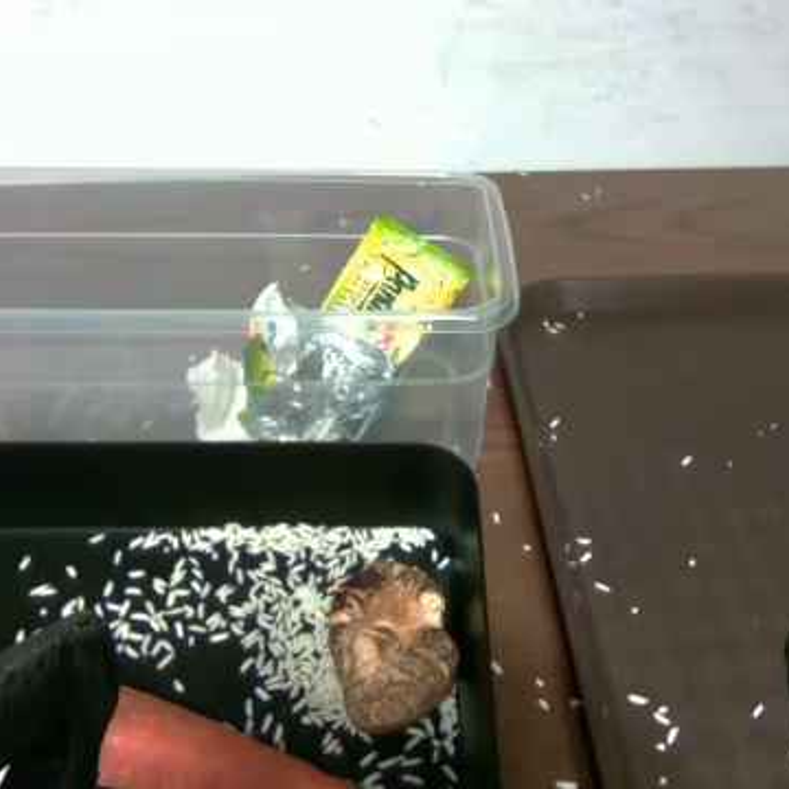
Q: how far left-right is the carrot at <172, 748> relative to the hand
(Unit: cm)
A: left: 8.1 cm
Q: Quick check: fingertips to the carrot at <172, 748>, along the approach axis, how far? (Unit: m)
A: 0.066 m
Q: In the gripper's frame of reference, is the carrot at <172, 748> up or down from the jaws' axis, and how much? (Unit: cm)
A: down: 10.7 cm
